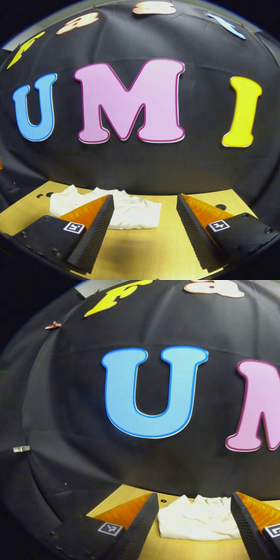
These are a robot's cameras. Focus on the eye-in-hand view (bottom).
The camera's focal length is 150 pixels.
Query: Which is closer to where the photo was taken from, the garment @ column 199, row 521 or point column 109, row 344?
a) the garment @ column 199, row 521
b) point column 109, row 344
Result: a)
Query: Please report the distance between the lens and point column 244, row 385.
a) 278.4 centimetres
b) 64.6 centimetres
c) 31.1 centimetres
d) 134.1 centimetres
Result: c)
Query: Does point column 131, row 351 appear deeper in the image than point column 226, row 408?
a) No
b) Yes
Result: b)
